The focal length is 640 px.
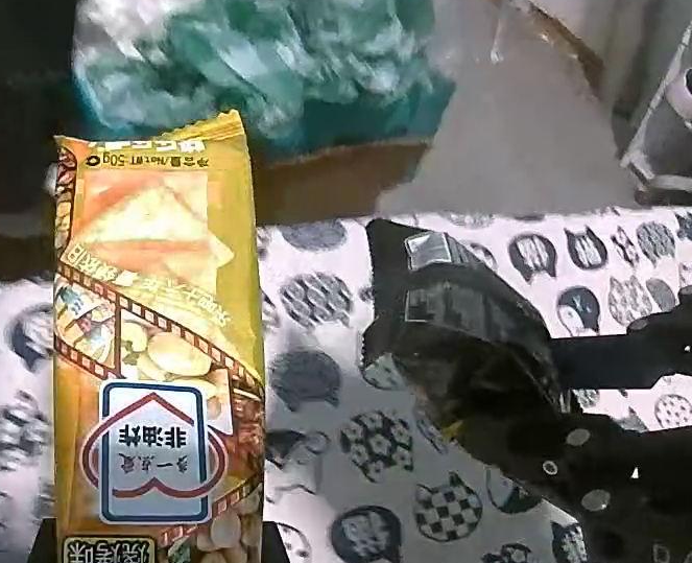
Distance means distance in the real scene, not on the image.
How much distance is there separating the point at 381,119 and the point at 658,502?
469 millimetres

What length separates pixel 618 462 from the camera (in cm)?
14.9

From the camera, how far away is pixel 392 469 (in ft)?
1.03

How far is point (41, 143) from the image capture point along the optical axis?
403mm

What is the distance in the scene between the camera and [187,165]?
0.13 meters

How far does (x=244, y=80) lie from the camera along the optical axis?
0.42 metres

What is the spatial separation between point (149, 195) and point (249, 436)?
51mm

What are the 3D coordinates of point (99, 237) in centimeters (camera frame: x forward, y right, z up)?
(11.1, -4.5, 0.9)

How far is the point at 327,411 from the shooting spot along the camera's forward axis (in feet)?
1.05

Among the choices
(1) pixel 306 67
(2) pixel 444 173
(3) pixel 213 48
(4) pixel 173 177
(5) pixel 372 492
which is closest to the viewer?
(4) pixel 173 177

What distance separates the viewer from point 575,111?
1.45 meters

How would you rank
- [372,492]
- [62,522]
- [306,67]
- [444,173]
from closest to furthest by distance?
[62,522], [372,492], [306,67], [444,173]

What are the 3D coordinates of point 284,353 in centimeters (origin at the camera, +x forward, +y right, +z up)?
(33.2, -3.2, -3.7)

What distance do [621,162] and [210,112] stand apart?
119.2 centimetres

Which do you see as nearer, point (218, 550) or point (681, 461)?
point (218, 550)

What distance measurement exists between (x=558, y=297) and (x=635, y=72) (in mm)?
1293

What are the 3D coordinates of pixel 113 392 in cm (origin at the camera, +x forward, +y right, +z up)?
(9.8, -3.7, -1.8)

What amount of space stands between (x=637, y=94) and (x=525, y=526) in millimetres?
1436

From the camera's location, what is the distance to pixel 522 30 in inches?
66.78

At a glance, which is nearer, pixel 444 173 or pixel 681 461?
pixel 681 461

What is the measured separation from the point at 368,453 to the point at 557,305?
7.11 inches

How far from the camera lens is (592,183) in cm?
126.6
